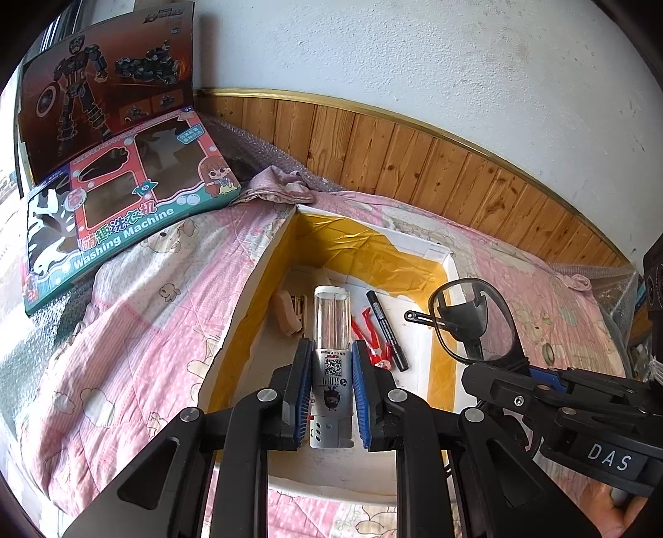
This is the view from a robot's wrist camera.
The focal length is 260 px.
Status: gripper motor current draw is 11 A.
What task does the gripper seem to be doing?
Picking up or placing a clear tube
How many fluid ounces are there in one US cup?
There are 8 US fluid ounces in one US cup.
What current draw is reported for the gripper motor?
11 A
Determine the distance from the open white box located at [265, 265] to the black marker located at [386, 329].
Roughly 0.190 m.
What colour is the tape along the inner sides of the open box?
Yellow-brown
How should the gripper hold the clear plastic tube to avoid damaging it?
Gently, around its middle, without squeezing hard
